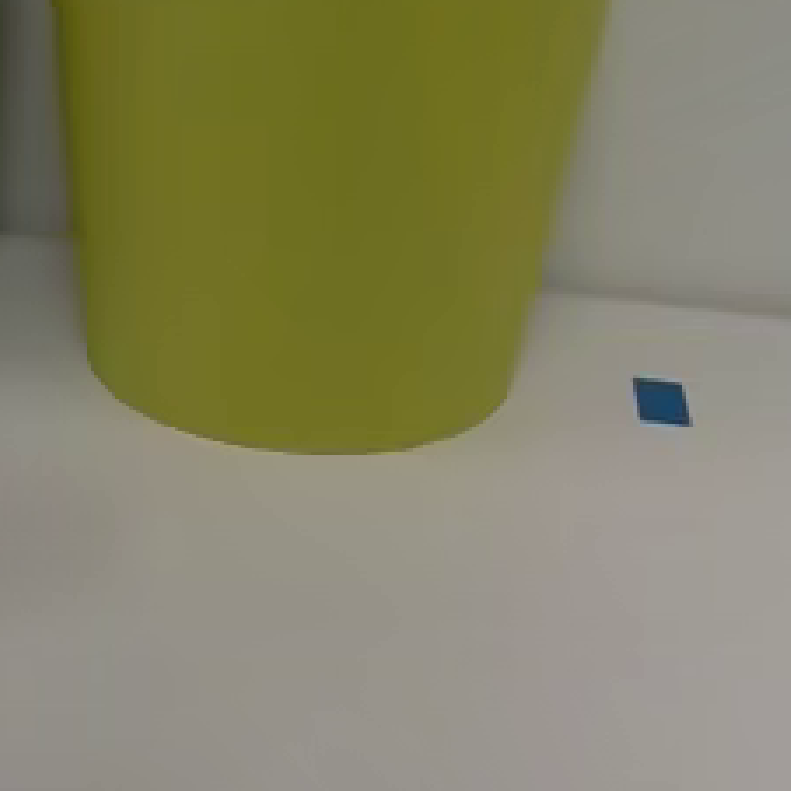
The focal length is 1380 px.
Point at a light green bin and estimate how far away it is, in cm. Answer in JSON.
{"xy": [330, 8], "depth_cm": 37.2}
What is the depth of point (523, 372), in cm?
52.7
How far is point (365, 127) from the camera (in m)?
0.393
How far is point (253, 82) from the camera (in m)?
0.385
